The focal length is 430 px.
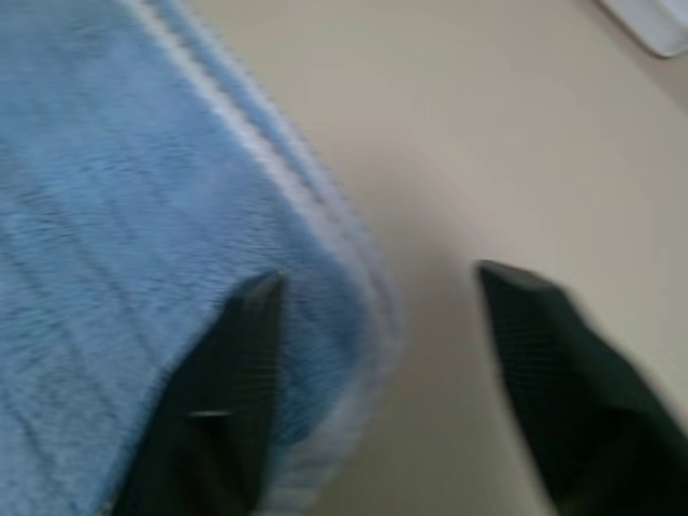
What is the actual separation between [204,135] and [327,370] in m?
0.07

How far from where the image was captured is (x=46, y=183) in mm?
108

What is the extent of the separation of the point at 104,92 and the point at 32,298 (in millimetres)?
64

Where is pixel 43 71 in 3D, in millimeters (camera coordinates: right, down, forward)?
(-86, -55, 123)

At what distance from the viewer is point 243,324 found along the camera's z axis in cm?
7.3

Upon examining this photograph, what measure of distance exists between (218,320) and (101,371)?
0.04m

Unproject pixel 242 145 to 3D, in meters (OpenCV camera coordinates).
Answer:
(-0.027, -0.032, 0.121)

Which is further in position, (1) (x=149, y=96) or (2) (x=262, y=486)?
(1) (x=149, y=96)

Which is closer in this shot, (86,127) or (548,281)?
(548,281)

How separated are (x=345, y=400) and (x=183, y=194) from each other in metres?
0.07

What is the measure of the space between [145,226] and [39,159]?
34 mm

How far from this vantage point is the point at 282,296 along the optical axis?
3.63 inches

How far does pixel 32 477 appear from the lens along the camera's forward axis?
0.268 ft

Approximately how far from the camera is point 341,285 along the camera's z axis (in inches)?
4.23

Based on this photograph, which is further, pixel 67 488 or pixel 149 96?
pixel 149 96

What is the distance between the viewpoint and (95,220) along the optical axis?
107mm

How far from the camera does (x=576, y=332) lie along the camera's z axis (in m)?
0.07

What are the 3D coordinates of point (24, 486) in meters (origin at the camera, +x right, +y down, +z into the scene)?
(-0.061, 0.044, 0.081)

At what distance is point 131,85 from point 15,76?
31 mm

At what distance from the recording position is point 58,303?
97mm

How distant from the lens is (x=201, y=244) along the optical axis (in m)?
0.11
